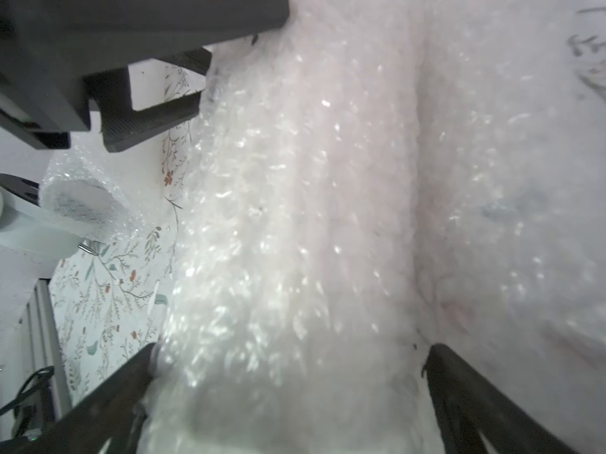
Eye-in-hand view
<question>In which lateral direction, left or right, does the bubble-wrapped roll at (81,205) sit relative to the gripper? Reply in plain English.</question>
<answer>Left, judging by the image.</answer>
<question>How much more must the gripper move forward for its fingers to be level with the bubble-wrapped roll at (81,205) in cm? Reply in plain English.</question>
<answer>19.3 cm.</answer>
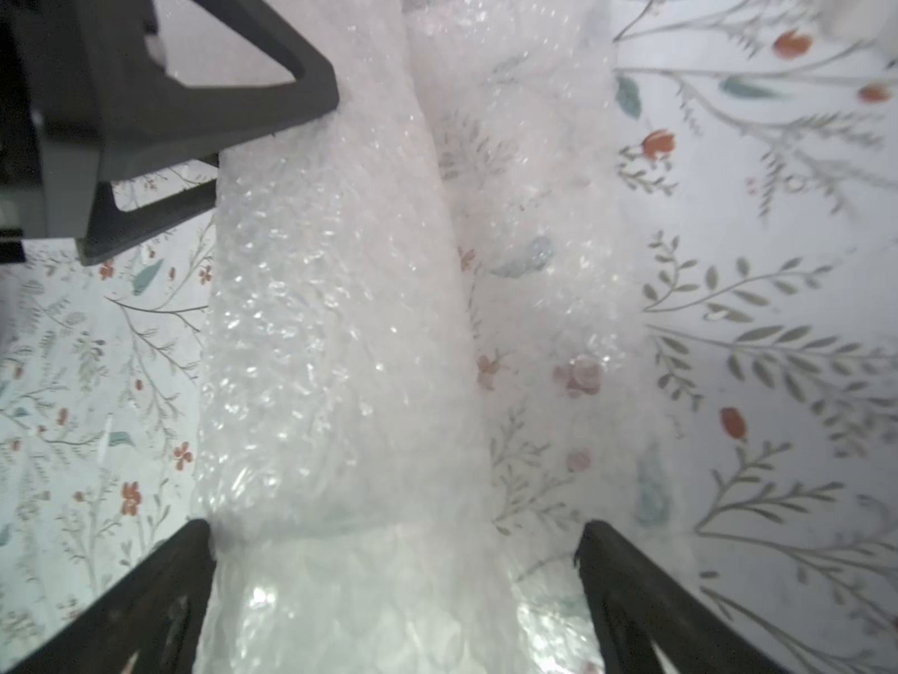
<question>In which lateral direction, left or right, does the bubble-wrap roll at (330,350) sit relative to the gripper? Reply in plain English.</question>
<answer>Left, judging by the image.</answer>
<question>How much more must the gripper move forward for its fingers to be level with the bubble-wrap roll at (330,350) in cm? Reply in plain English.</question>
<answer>2.6 cm.</answer>
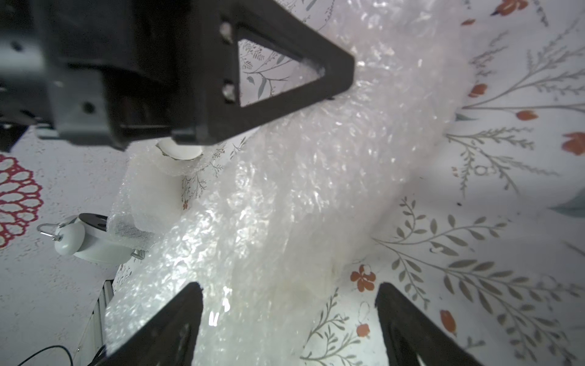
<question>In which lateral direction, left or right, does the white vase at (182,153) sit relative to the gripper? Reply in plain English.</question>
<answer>Left, judging by the image.</answer>
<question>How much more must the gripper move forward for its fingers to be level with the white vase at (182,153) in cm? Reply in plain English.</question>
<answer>28.4 cm.</answer>
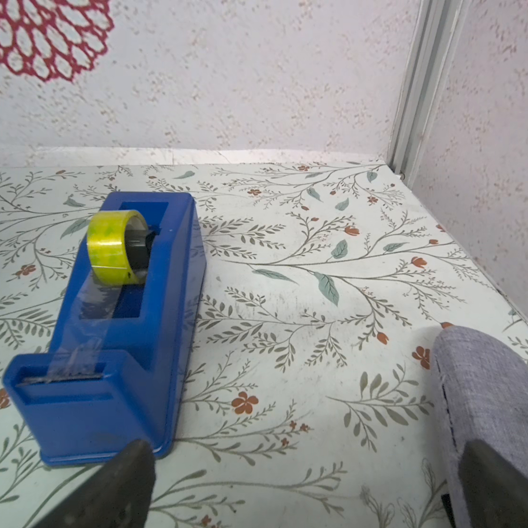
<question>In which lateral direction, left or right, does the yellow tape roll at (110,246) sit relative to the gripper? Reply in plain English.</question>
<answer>Left, judging by the image.</answer>
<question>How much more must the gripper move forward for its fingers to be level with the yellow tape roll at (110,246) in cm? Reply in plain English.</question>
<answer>9.7 cm.</answer>
